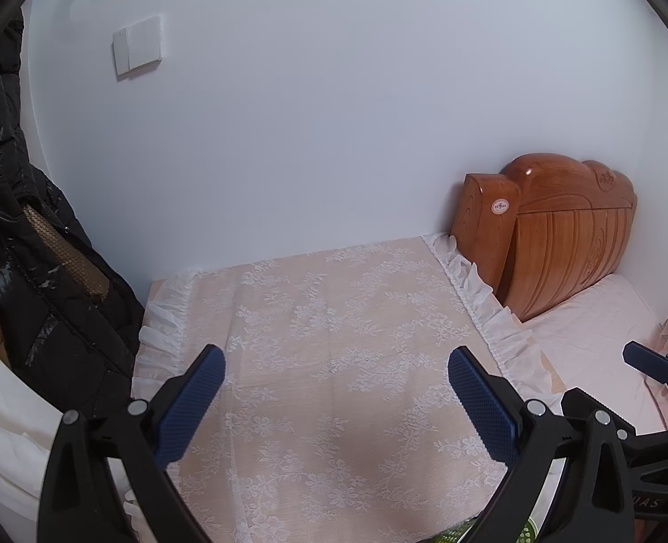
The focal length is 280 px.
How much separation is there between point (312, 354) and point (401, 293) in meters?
0.22

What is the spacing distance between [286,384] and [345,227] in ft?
1.17

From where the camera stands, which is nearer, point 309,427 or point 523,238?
point 309,427

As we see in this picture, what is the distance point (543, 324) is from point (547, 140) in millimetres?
657

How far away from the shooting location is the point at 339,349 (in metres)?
0.44

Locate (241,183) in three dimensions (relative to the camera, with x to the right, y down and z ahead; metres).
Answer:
(-0.175, -0.165, 0.482)

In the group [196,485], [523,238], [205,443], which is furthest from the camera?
[523,238]

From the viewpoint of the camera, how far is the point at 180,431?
0.07 meters

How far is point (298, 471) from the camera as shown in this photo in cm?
29.2

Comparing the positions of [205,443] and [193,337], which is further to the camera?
[193,337]

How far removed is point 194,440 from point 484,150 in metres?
0.81

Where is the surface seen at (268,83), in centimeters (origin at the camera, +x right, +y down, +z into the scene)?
(-10.9, -31.1, 37.1)

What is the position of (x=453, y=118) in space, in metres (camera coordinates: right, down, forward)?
(0.253, -0.326, 0.482)

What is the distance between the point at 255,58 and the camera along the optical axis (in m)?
0.34

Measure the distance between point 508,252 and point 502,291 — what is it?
11.9cm

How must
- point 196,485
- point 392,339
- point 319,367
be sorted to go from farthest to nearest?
point 392,339 → point 319,367 → point 196,485

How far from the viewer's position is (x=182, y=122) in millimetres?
370

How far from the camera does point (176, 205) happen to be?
466mm

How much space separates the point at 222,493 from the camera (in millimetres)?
256

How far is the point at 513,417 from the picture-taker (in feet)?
0.20

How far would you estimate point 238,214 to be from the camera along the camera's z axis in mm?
521

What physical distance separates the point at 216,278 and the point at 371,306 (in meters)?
0.33
